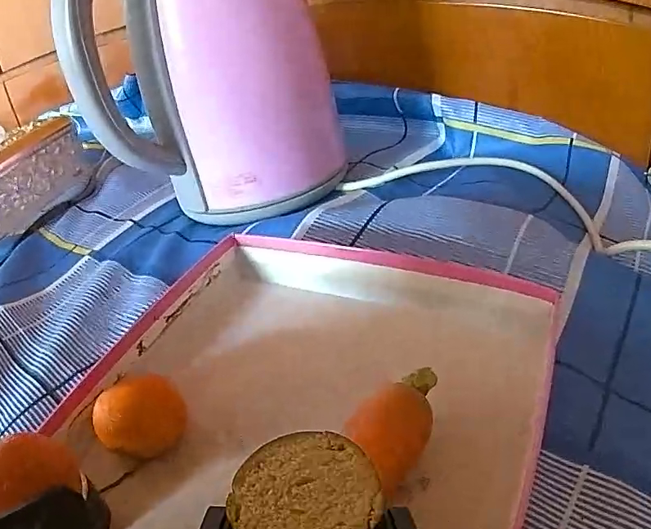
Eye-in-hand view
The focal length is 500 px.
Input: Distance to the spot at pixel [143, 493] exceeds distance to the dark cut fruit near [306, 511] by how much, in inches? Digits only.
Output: 3.5
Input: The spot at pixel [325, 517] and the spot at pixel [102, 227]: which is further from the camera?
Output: spot at pixel [102, 227]
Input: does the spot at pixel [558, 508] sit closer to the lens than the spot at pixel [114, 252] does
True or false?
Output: true
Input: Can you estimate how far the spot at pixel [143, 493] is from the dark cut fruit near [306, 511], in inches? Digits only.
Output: 4.8
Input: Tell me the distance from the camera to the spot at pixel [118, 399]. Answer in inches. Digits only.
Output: 7.2
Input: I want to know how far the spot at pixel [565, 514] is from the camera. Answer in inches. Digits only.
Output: 6.3
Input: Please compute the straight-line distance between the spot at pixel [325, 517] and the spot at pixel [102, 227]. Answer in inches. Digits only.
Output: 15.7
